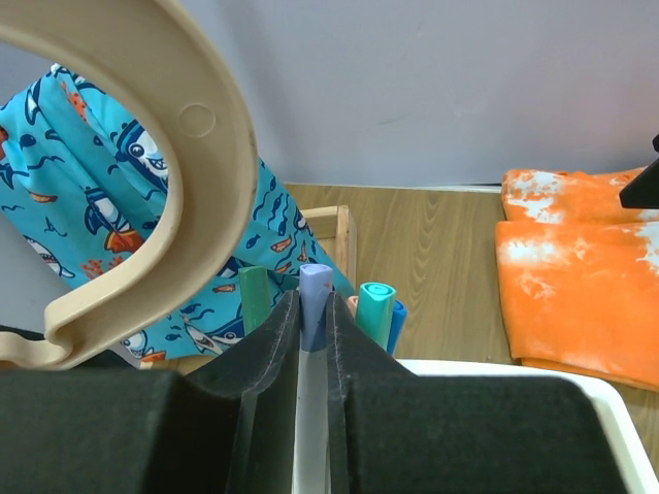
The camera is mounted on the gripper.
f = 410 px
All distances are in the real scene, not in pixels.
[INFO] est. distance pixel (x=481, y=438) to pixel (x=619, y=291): 18.3 inches
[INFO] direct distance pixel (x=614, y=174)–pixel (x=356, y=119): 13.9 inches
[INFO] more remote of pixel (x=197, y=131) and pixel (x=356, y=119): pixel (x=356, y=119)
